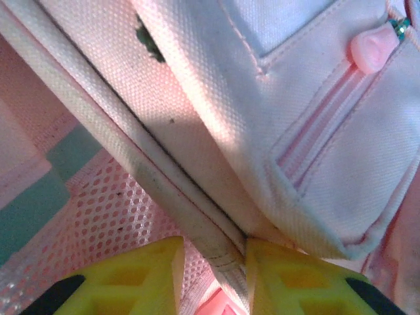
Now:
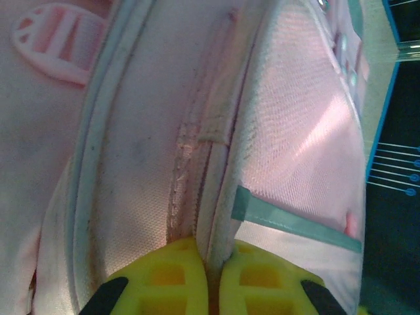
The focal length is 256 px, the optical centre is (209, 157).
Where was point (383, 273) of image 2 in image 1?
out of view
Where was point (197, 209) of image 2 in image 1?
moved
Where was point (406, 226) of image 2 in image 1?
out of view
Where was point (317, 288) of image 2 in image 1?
on the gripper
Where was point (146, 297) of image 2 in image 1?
on the gripper
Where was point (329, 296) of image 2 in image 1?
on the gripper
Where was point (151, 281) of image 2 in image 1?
on the gripper
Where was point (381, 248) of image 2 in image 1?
out of view
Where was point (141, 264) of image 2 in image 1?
on the gripper
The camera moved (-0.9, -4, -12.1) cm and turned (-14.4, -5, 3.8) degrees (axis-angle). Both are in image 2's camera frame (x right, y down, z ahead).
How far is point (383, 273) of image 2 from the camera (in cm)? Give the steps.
Same point in image 1: out of view, so can't triangulate
Estimated depth ~ 62.8 cm
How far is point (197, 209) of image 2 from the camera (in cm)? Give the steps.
Same point in image 1: it moved, so can't triangulate
Estimated depth ~ 8.1 cm
